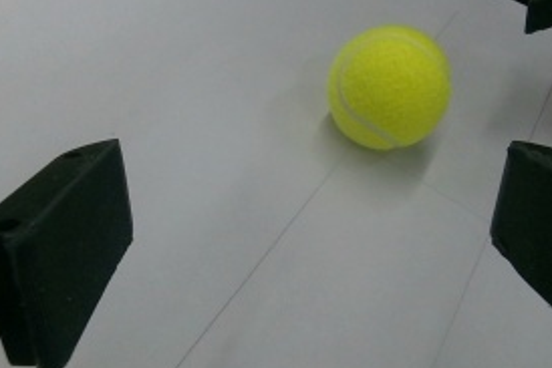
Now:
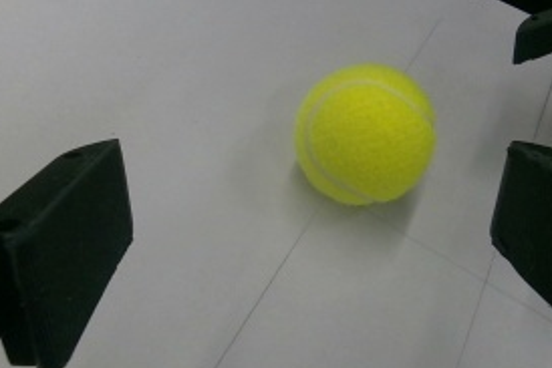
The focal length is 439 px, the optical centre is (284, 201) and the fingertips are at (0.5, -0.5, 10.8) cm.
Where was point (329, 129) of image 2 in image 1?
[358, 73]
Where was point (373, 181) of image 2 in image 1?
[396, 120]
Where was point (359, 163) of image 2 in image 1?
[384, 103]
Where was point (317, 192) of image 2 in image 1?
[344, 137]
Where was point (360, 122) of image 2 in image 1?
[386, 67]
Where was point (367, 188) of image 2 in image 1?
[390, 127]
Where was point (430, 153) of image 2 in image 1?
[446, 101]
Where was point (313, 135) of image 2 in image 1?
[344, 80]
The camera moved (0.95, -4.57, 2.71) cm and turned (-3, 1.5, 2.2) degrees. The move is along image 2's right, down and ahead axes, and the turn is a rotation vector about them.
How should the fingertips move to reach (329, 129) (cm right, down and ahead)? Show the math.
In image 1: (358, 73)
Lens distortion: small
Corrected for the turn = (358, 73) rotated by (3, -1.5, -2.2) degrees = (342, 46)
Disparity in y = 46 − 129 = -83 px
Pixels from centre = 46 − 201 = -155 px
Depth = (focal length × move down − pixels from centre × move ahead) / disparity = (439 × (-4.57) − (-155) × 2.71) / (-83) = (-2006.23 − (-420.05)) / (-83) = -1586.18 / (-83) = 19.1 cm
Right of the camera = (x − centre x) × depth / focal length = (329 − 284) × 19.1 / 439 = 2.0 cm
Down from the camera = (y − centre y) × depth / focal length = (129 − 201) × 19.1 / 439 = -3.1 cm
Offset = (right, down, depth) − fingertips = (2.0, -3.1, 19.1) − (0.5, -0.5, 10.8) = (1.5, -2.6, 8.3) cm
Would closing now pinch that exact spot? no
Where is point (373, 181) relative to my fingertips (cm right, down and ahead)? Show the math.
In image 1: (396, 120)
Lens distortion: small
Corrected for the turn = (396, 120) rotated by (3, -1.5, -2.2) degrees = (381, 93)
Disparity in y = 93 − 181 = -88 px
Pixels from centre = 93 − 201 = -108 px
Depth = (focal length × move down − pixels from centre × move ahead) / disparity = (439 × (-4.57) − (-108) × 2.71) / (-88) = (-2006.23 − (-292.68)) / (-88) = -1713.55 / (-88) = 19.5 cm
Right of the camera = (x − centre x) × depth / focal length = (373 − 284) × 19.5 / 439 = 4.0 cm
Down from the camera = (y − centre y) × depth / focal length = (181 − 201) × 19.5 / 439 = -0.9 cm
Offset = (right, down, depth) − fingertips = (4.0, -0.9, 19.5) − (0.5, -0.5, 10.8) = (3.5, -0.4, 8.7) cm
Would closing now pinch that exact spot? no
